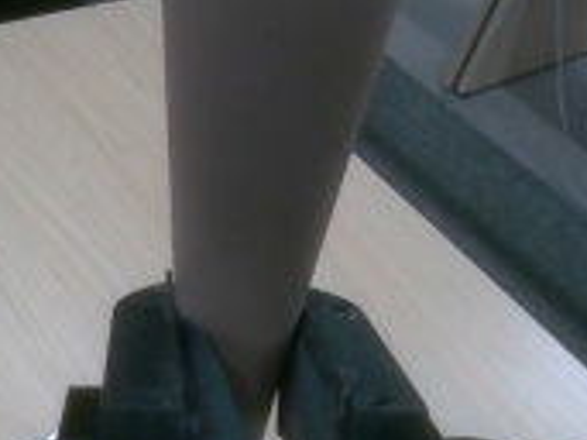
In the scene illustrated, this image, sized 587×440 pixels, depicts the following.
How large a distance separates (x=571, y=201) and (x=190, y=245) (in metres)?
1.767

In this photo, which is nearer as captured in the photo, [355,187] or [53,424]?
[53,424]

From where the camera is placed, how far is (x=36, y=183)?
1.649ft

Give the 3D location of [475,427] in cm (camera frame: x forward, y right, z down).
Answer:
(45.9, 10.6, 12.4)

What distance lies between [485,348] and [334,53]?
46.7cm

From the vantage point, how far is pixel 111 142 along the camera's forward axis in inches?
21.74

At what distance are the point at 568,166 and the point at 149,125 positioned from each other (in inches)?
56.89

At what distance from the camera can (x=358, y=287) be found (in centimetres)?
51.7

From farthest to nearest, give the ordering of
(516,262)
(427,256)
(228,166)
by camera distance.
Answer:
(516,262) > (427,256) > (228,166)

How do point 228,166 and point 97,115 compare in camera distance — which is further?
point 97,115

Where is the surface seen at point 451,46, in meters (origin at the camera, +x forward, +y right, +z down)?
(2.071, 0.390, -0.439)

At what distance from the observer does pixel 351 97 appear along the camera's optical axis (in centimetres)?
7.0

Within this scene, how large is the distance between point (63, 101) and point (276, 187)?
534 mm

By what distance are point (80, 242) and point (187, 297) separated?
40.6 centimetres

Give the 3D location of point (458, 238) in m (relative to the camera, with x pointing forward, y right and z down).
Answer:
(1.571, 0.319, 0.042)

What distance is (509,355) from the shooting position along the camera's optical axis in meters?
0.506

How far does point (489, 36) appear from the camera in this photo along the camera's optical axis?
5.969 ft

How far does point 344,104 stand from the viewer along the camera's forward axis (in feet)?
0.231

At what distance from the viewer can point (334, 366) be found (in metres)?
0.085

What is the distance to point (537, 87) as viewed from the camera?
2032mm

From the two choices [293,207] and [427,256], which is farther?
[427,256]

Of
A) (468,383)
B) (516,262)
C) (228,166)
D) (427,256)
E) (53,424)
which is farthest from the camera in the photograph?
(516,262)

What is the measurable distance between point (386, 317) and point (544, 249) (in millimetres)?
1192
